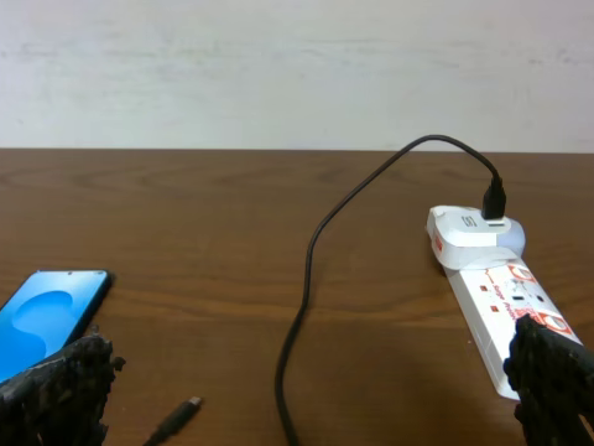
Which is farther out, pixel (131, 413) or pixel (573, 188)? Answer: pixel (573, 188)
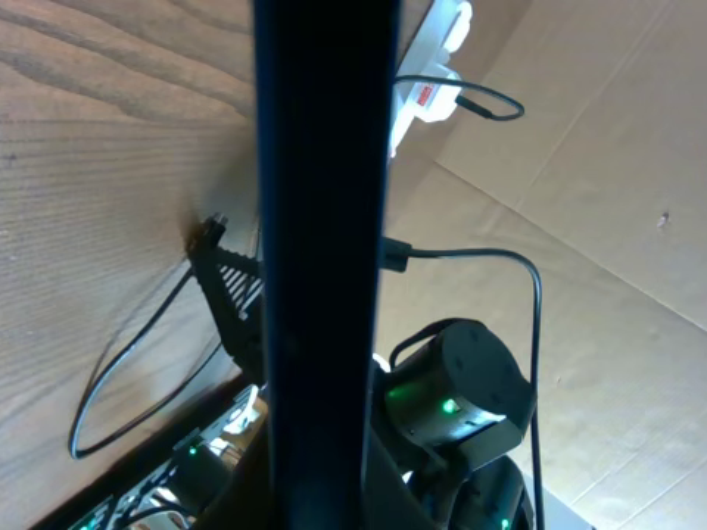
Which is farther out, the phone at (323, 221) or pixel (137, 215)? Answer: pixel (137, 215)
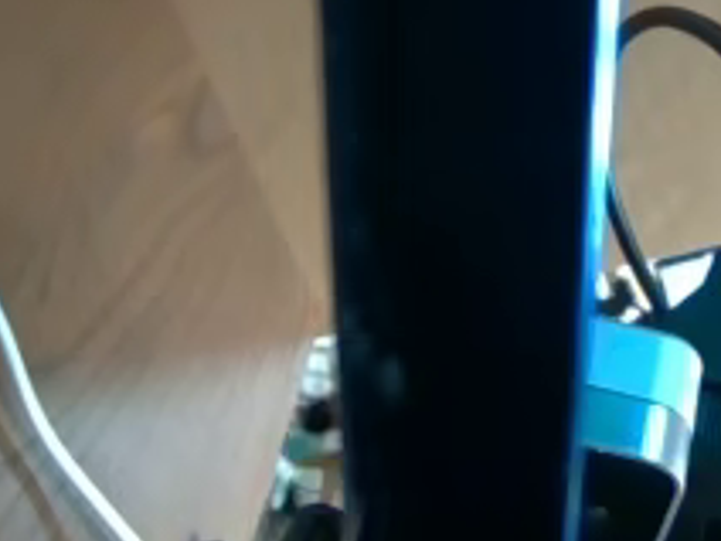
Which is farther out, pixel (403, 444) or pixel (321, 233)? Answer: pixel (321, 233)
